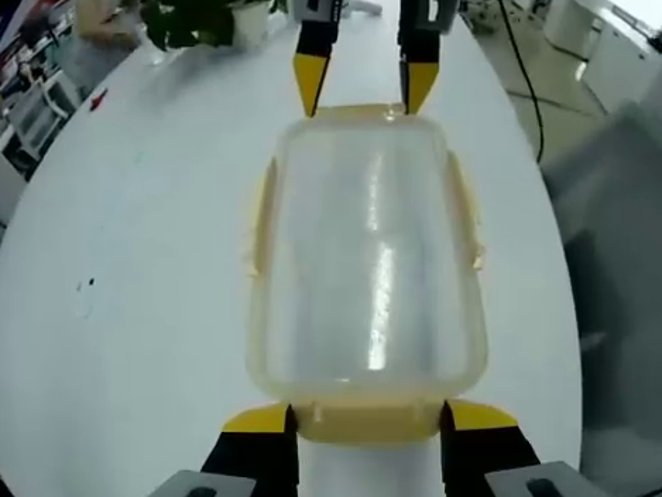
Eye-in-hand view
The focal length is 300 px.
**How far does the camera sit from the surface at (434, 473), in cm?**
Approx. 18.7 centimetres.

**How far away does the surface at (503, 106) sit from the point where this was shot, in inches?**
Approx. 15.3 inches.

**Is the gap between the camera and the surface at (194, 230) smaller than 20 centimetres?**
No.

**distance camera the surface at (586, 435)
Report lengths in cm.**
Approx. 17.8 centimetres.

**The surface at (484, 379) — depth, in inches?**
Approx. 8.7 inches.

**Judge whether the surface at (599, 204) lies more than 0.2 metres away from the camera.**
Yes.

